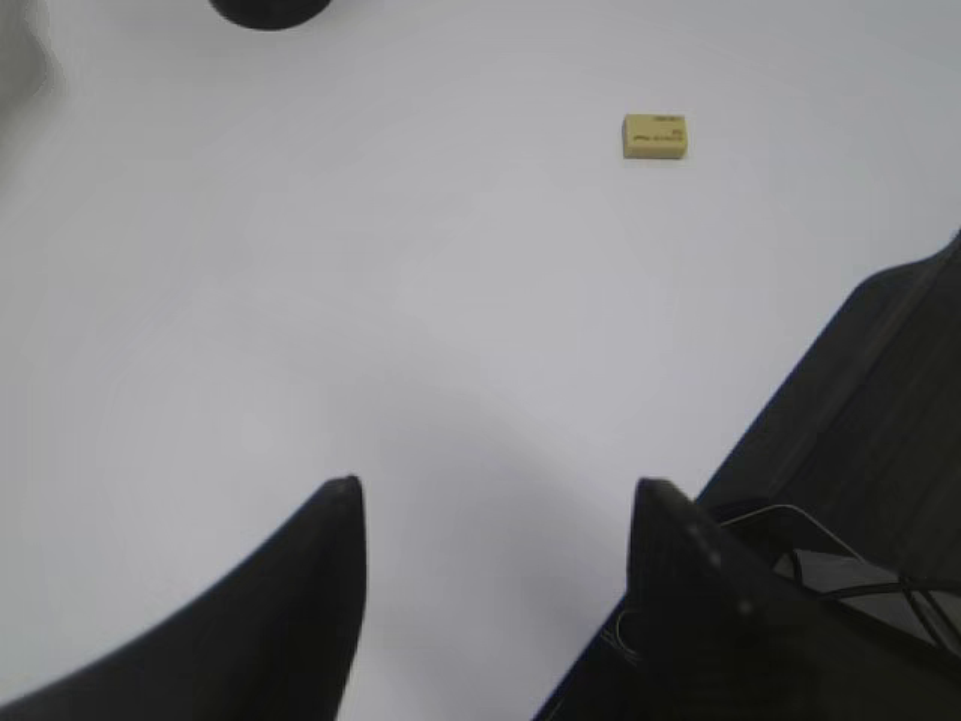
(1) The small yellow eraser at (655,134) — how much sideways and how much up or down to line up? Roughly is fine.
Solution: Approximately 9 centimeters right and 4 centimeters up.
(2) Teleop check — nudging the hand 10 centimeters forward, would it still be short of the small yellow eraser at (655,134)? (yes/no)
Solution: yes
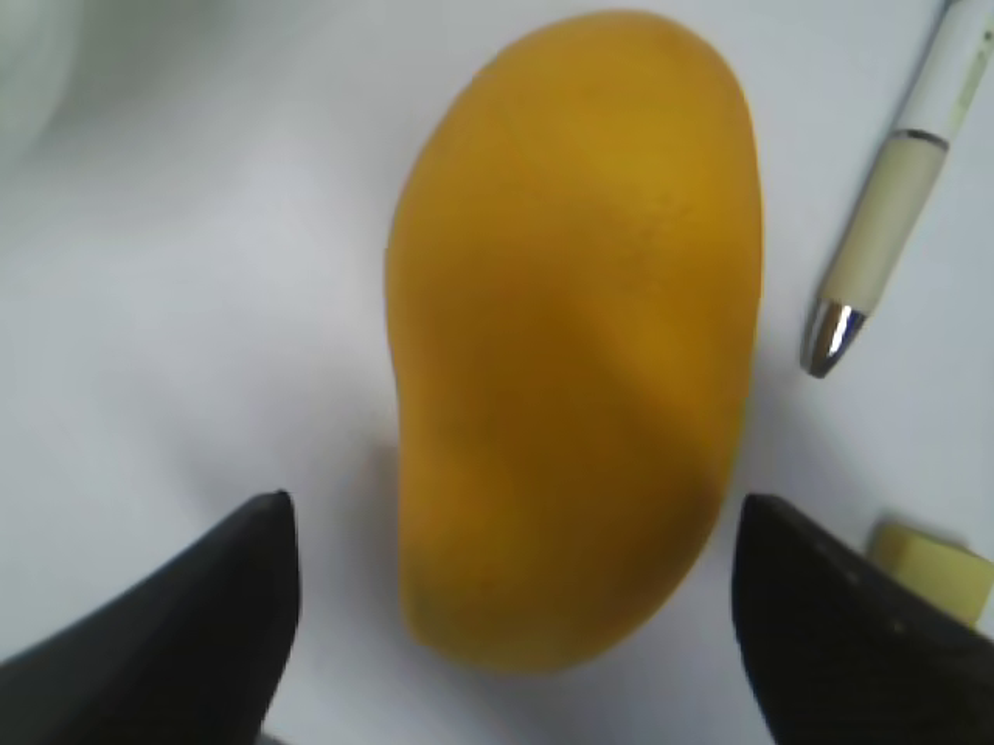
(3) The mango at (575,326) — how much sideways and how much up or down to line up? Roughly is fine.
Solution: Approximately 1 centimeter right and 4 centimeters up.
